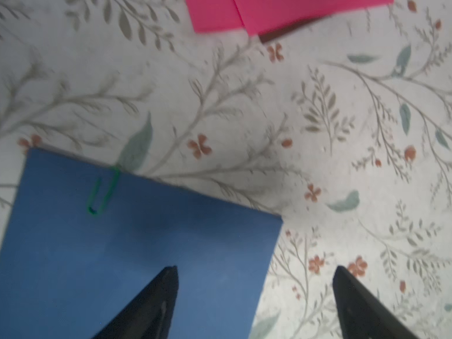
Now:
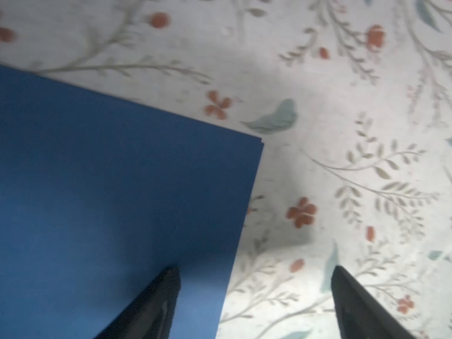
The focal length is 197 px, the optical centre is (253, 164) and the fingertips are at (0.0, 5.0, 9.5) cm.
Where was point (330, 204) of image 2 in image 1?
[376, 262]
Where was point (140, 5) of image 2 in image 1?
[278, 134]
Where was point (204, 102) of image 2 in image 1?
[305, 191]
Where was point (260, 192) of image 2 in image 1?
[331, 250]
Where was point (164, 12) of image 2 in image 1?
[290, 138]
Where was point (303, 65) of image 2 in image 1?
[365, 169]
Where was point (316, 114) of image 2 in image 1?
[371, 200]
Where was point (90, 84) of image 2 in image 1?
[244, 178]
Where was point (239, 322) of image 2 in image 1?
out of view
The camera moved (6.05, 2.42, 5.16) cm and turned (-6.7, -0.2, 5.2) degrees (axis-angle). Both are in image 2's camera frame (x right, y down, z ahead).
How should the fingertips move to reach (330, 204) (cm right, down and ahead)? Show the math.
In image 1: (376, 262)
Lens distortion: small
With the camera's turn undone = (376, 262) rotated by (6.7, 0.2, -5.2) degrees = (378, 224)
Disparity in x = 378 - 330 = 48 px
Pixels from centre = 378 - 253 = 125 px
Depth = (focal length * move right - pixels from centre * move ahead) / disparity = (197 * 6.05 - 125 * 5.16) / 48 = (1191.85 - 645) / 48 = 546.85 / 48 = 11.4 cm
Right of the camera = (x - centre x) * depth / focal length = (330 - 253) * 11.4 / 197 = 4.5 cm
Down from the camera = (y - centre y) * depth / focal length = (204 - 164) * 11.4 / 197 = 2.3 cm
Offset = (right, down, depth) - fingertips = (4.5, 2.3, 11.4) - (0.0, 5.0, 9.5) = (4.5, -2.7, 1.9) cm
Between the fingers? no
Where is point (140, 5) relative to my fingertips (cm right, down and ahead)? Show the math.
In image 1: (278, 134)
Lens distortion: small
With the camera's turn undone = (278, 134) rotated by (6.7, 0.2, -5.2) degrees = (275, 108)
Disparity in x = 275 - 140 = 135 px
Pixels from centre = 275 - 253 = 22 px
Depth = (focal length * move right - pixels from centre * move ahead) / disparity = (197 * 6.05 - 22 * 5.16) / 135 = (1191.85 - 113.52) / 135 = 1078.33 / 135 = 8.0 cm
Right of the camera ~ -4.6 cm
Down from the camera ~ -6.1 cm
Offset = (right, down, depth) - fingertips = (-4.6, -6.1, 8.0) - (0.0, 5.0, 9.5) = (-4.6, -11.1, -1.5) cm
Between the fingers? no
